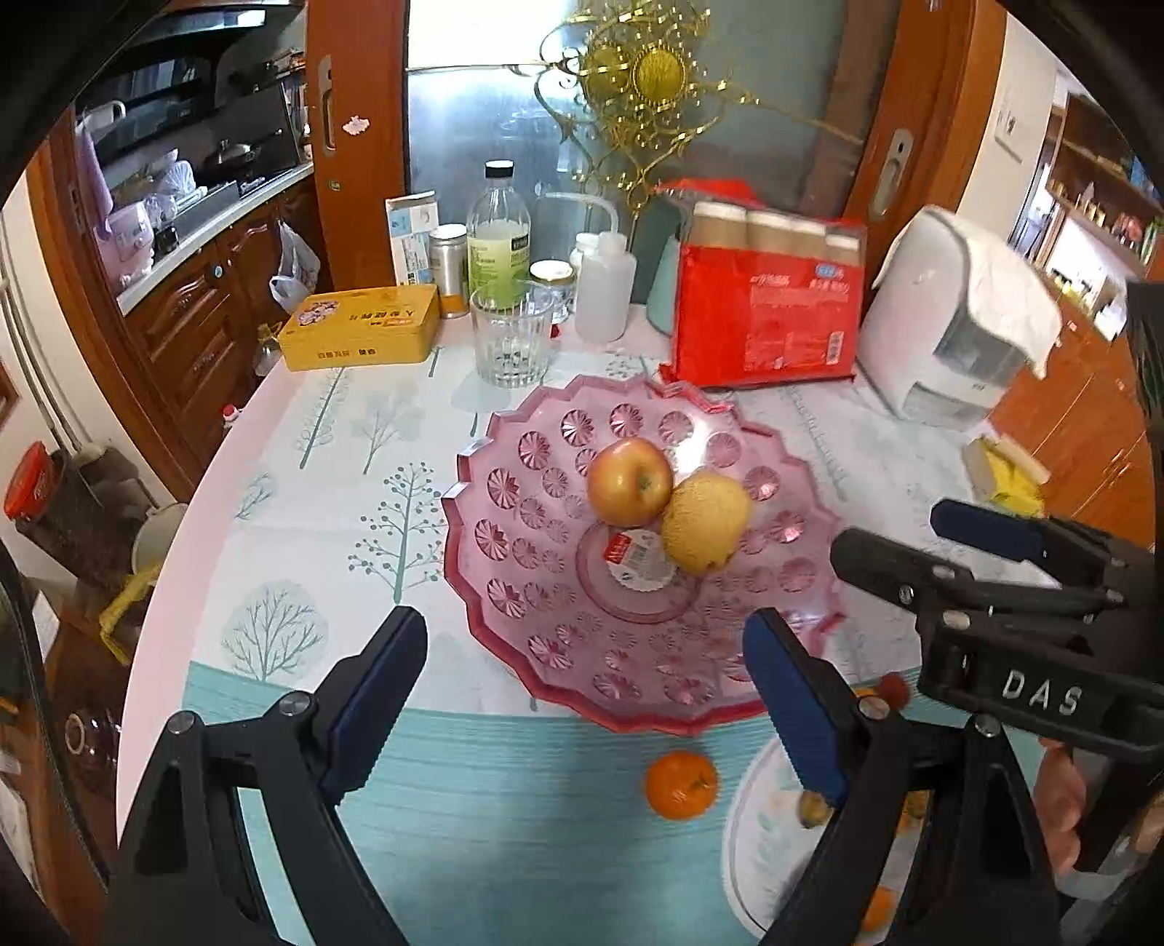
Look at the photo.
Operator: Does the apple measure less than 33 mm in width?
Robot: No
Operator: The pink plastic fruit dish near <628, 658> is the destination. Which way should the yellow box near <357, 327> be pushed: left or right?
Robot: right
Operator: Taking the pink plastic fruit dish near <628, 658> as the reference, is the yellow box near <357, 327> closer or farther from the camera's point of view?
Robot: farther
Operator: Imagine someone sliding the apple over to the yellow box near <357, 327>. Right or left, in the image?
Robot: left
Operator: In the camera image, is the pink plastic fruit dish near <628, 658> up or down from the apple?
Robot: down
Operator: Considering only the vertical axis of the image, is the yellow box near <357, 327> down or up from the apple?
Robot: up
